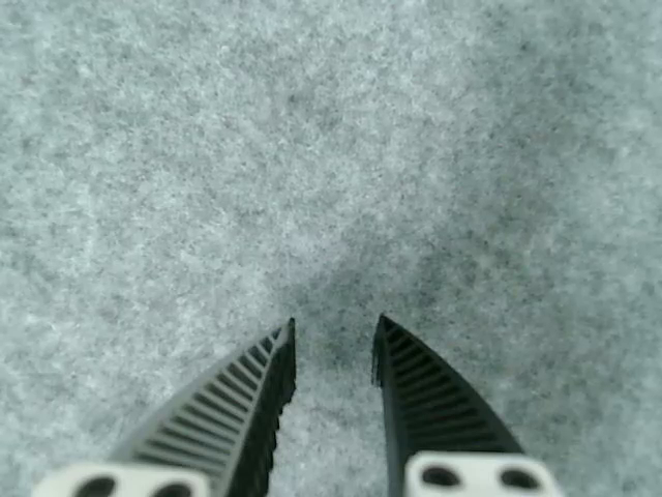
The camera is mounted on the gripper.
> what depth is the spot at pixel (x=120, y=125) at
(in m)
About 0.12 meters.
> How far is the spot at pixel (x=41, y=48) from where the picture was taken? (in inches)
About 5 inches.
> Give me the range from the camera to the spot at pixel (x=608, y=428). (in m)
About 0.15 meters.
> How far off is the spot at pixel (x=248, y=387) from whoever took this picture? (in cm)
About 10 centimeters.
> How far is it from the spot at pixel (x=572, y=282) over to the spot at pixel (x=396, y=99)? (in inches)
About 3 inches.
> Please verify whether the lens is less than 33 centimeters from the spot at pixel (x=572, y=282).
Yes.
